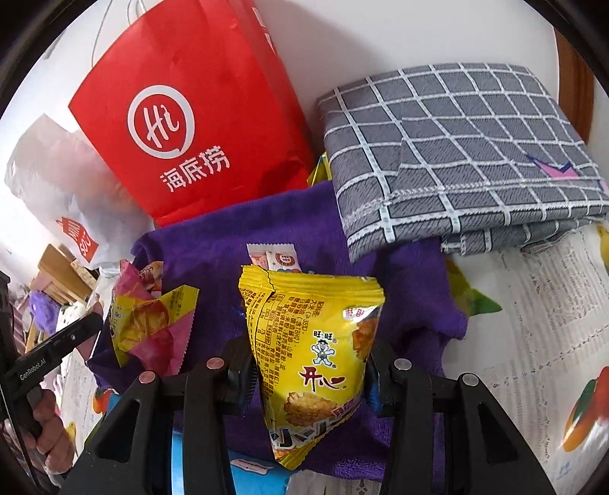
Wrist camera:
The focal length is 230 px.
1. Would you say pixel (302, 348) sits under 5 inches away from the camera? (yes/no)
yes
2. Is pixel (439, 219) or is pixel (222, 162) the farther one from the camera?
pixel (222, 162)
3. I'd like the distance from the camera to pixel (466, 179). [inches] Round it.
5 inches
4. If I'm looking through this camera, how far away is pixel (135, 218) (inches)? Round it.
11 inches
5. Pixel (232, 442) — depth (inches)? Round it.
4 inches
